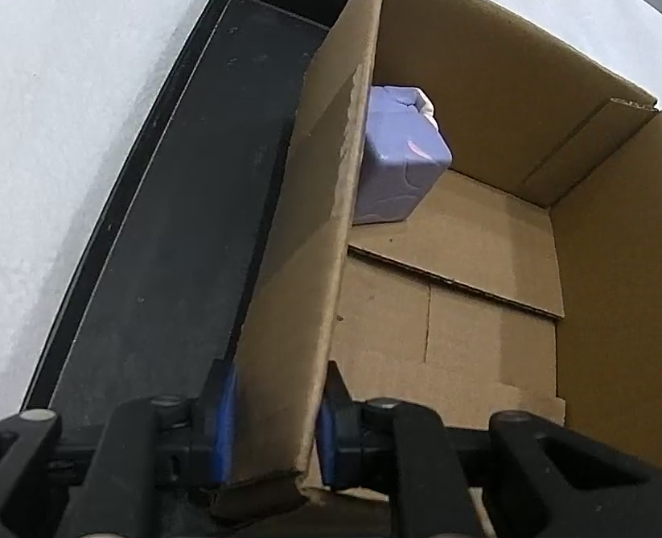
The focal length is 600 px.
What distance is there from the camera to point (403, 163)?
22.2cm

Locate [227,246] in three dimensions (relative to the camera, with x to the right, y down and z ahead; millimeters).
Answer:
(-41, -9, 236)

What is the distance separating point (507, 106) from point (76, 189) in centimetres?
18.7

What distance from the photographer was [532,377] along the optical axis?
25.7 cm

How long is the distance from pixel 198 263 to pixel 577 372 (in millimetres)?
168

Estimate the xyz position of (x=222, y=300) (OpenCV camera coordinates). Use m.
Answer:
(-0.041, 0.012, 0.225)

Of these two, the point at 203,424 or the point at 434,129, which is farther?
the point at 434,129

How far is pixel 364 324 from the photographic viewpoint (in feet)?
0.78

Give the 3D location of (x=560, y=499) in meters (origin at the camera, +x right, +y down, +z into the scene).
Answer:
(0.030, 0.030, 0.071)

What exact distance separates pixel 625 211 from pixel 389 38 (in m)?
0.13

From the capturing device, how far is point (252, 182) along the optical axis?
25.5 cm

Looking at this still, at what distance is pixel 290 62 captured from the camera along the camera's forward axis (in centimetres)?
29.5

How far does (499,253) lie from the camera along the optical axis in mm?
275

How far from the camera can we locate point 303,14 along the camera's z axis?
0.31m

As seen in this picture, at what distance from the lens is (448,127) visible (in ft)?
0.88

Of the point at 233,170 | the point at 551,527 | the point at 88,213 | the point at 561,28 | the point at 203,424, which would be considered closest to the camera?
the point at 551,527

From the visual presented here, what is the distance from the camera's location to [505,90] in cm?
24.7

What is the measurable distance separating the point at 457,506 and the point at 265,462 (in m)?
0.07

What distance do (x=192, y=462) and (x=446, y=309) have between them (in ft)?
0.58

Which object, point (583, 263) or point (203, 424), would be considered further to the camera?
point (583, 263)

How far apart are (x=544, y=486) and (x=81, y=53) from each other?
0.27m

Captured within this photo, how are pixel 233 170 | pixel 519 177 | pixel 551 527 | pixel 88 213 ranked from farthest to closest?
1. pixel 519 177
2. pixel 233 170
3. pixel 88 213
4. pixel 551 527

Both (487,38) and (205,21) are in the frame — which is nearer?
(487,38)
